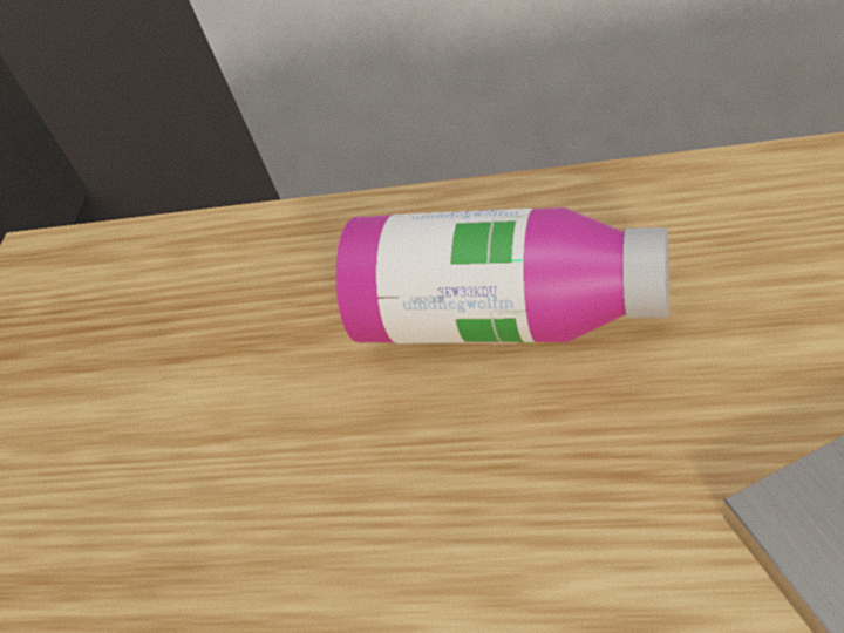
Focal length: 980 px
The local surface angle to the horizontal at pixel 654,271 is 41 degrees.
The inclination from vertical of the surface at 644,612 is 90 degrees.
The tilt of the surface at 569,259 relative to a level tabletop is 37 degrees.
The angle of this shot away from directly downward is 43 degrees.
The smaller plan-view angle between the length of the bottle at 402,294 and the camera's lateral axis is 10 degrees.
